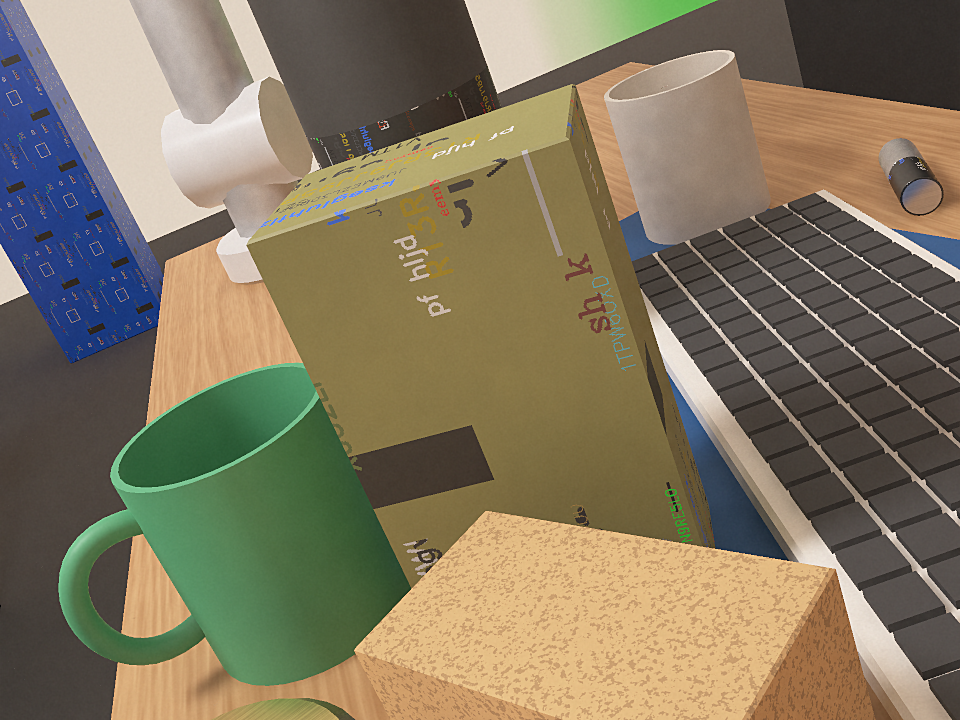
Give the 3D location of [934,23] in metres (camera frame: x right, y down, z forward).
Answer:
(0.420, -0.311, 0.943)

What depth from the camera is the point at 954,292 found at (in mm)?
416

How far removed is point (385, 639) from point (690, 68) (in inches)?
18.94

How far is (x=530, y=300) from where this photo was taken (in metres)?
0.278

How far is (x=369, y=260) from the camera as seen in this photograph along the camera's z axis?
0.278m

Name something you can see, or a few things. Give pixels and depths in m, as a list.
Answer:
- box (484, 334): 0.284 m

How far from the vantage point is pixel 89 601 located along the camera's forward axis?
0.362 m

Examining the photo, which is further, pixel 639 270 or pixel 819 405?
pixel 639 270

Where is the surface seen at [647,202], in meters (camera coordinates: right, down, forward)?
(0.100, -0.094, 0.612)

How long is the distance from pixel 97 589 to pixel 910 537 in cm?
187.8

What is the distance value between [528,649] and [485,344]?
0.301ft

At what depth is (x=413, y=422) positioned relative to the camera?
0.300 m

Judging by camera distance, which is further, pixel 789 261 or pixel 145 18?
pixel 145 18

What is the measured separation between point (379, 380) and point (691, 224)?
13.90 inches

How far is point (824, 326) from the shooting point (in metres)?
0.429

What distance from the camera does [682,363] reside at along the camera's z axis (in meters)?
0.450

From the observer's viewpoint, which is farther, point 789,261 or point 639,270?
point 639,270

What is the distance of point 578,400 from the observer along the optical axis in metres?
0.291
